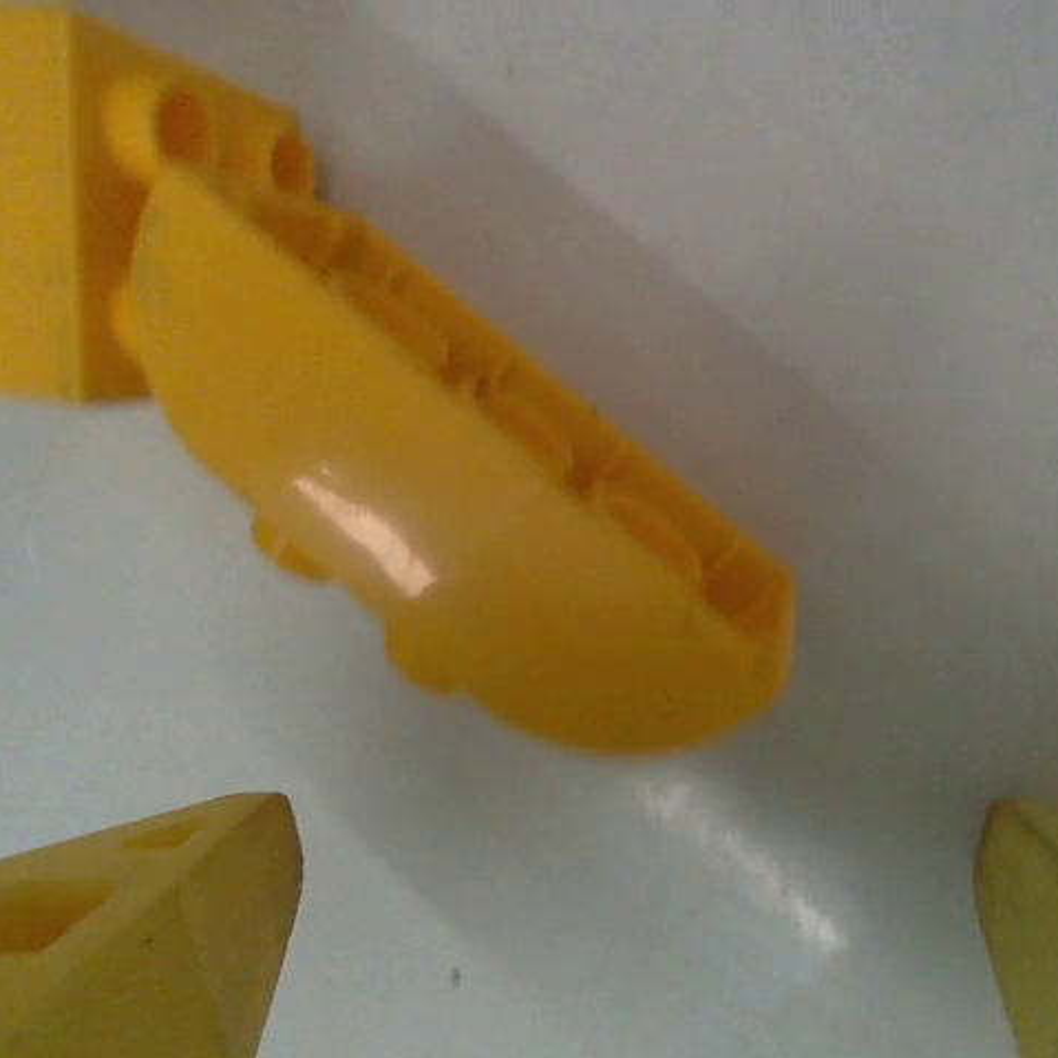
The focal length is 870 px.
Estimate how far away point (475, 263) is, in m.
0.096
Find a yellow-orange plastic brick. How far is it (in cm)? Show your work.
Pixel: (546, 575)
Edge pixels: (137, 240), (727, 729)
Apparent size = sqrt((727 - 137)^2 + (729 - 240)^2) = 766 px
True size ≈ 6.1 cm
Distance = focal length * true size / apparent size = 870 * 6.1 / 766 = 6.9 cm
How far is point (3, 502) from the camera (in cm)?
11.6
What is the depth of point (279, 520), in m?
0.073
